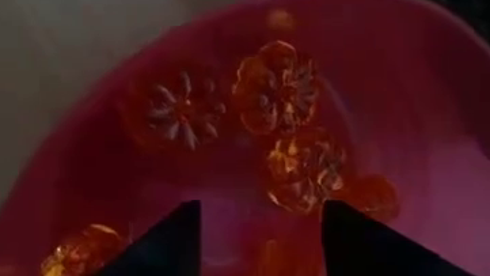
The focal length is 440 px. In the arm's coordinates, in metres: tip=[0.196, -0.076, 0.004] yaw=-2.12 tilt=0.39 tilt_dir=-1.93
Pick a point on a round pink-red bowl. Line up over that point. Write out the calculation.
Round pink-red bowl: pixel (417, 99)
Going straight down, the gripper lands at: (243, 205)
Gap right in the image ≈ 0.040 m
Gap up in the image ≈ 0.029 m
Image right, in the arm's axes = (cos(yaw), sin(yaw)) = (cos(-2.12), sin(-2.12)) = (-0.522, -0.853)
Image up, in the arm's axes = (-sin(yaw), cos(yaw)) = (0.853, -0.522)
Move = gap right * image right + gap up * image up = 0.040 * (-0.522, -0.853) + 0.029 * (0.853, -0.522) = (0.004, -0.049) m
Goal = tip + move = (0.196, -0.076) + (0.004, -0.049) = (0.200, -0.125) m
Distance to move = sqrt(0.004^2 + (-0.049)^2) = 0.049 m
Lined up already (within 0.02 m)? 0.049 >= 0.02, so no
